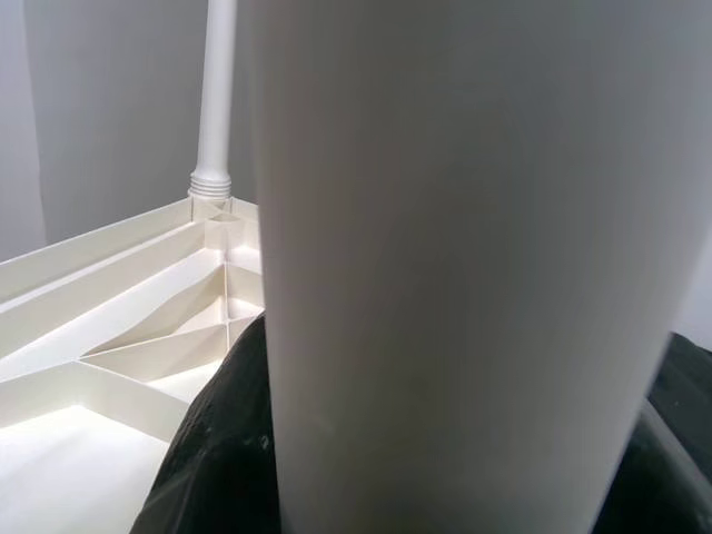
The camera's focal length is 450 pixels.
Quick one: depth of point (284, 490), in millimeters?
It's roughly 62 mm from the lens.

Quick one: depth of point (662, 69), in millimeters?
It's roughly 45 mm from the lens.

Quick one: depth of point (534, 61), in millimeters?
It's roughly 44 mm from the lens.

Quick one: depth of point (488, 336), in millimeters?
It's roughly 54 mm from the lens.

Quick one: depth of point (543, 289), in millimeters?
It's roughly 51 mm from the lens.

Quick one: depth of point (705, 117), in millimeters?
It's roughly 47 mm from the lens.

